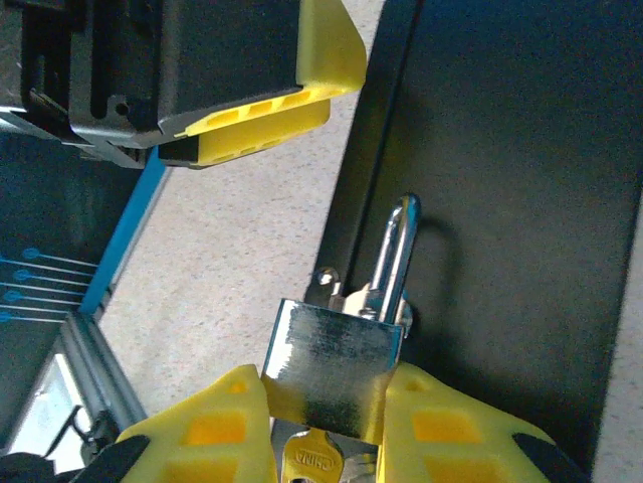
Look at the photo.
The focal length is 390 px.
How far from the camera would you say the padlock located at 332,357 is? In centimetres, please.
8.9 cm.
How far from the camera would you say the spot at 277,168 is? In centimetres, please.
42.7 cm.
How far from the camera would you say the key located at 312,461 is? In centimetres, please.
8.5 cm.
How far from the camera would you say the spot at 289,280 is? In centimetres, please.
38.0 cm.
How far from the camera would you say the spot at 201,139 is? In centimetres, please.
16.8 cm.
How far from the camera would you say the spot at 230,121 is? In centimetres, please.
11.9 cm.
